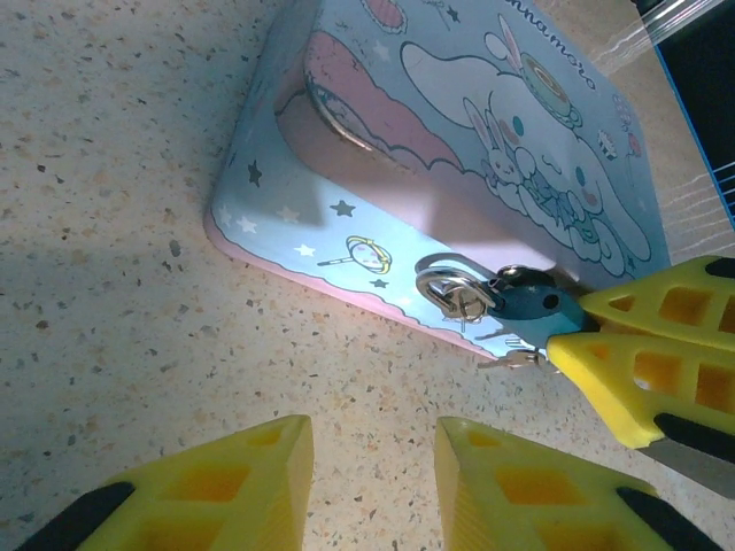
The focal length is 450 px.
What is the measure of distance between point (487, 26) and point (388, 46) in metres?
0.059

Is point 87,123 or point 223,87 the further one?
point 223,87

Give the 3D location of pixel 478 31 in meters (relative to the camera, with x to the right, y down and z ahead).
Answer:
(0.037, -0.081, 0.147)

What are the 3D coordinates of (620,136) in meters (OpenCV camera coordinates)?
(0.113, -0.062, 0.198)

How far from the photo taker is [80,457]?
11.1cm

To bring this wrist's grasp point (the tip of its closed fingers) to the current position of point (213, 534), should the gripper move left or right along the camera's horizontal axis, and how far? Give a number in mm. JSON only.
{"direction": "left", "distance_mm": 22}

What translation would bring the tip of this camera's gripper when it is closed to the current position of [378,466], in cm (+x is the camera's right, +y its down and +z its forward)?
(0.3, 3.5, 6.7)

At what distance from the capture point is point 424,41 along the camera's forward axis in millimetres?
124

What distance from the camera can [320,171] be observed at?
105mm

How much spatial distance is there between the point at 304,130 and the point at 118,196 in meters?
0.075

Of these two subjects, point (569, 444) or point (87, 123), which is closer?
point (87, 123)

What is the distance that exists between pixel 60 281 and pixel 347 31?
10.0 centimetres

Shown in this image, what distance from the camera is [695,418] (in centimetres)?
10.3

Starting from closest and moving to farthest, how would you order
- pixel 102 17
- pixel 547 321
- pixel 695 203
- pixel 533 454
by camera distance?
pixel 533 454
pixel 547 321
pixel 102 17
pixel 695 203

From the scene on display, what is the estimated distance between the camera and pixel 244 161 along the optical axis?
4.71 inches

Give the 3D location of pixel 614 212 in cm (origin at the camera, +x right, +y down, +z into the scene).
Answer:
(9.4, -2.3, 16.8)

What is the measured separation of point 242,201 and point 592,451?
8.86 inches

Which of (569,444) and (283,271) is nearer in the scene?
(283,271)

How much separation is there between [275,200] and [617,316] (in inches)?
3.91

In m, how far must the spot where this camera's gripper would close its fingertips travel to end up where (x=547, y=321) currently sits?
0.063

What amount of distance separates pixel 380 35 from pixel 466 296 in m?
0.079

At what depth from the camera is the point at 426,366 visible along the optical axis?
0.189 meters

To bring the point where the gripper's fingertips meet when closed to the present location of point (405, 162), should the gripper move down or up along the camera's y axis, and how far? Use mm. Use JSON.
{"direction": "up", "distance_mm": 60}

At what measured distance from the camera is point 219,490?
0.074 m

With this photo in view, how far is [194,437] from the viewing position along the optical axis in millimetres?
128

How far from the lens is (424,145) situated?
10.9cm

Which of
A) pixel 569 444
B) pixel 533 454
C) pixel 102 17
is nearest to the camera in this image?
pixel 533 454
